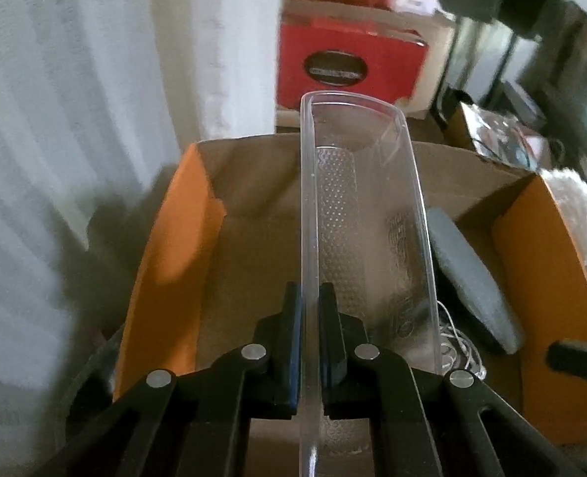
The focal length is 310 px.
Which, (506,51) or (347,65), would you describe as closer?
(347,65)

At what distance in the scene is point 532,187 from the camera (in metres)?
0.200

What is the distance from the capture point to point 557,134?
0.587 metres

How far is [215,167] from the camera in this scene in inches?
8.26

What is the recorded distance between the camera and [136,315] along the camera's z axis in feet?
0.421

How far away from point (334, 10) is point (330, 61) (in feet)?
0.331

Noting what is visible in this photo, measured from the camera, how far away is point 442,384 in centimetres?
6.7

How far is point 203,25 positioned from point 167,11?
3.0cm

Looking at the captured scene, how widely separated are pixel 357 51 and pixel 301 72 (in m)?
0.102

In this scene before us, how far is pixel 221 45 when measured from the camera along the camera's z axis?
0.604ft

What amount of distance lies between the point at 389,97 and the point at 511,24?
503mm

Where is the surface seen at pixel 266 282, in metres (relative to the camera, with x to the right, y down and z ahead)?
(-0.020, 0.033, 0.227)

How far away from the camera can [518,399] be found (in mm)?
175

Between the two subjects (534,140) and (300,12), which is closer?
(300,12)

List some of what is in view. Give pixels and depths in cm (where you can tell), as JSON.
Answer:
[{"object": "long clear plastic tray", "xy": [360, 212]}, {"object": "grey block", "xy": [469, 282], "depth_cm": 20.0}, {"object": "open orange cardboard box", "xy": [166, 251], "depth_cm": 16.2}]

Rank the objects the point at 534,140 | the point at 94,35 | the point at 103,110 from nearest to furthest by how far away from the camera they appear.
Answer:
the point at 94,35 < the point at 103,110 < the point at 534,140

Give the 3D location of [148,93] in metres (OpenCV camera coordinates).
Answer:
(-0.124, -0.119, 0.218)

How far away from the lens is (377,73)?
1.498 feet
